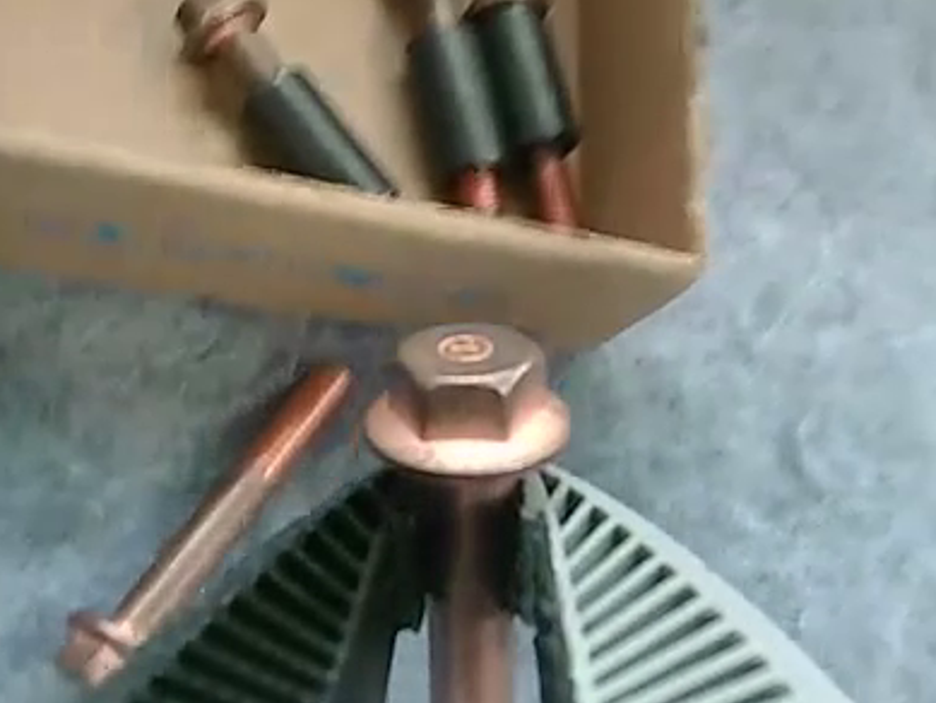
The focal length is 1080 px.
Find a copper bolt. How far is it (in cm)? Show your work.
Position in the image: (104, 641)
Opposite edges: (70, 670), (352, 378)
Span in the image = sqrt((352 - 70)**2 + (670 - 378)**2) = 406 px
Physical span ~ 7.3 cm
Depth = focal length * physical span / span in the image = 1080 * 7.3 / 406 = 19.4 cm
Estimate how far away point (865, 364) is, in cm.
27.6
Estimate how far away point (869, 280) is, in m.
0.29
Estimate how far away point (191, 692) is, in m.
0.09
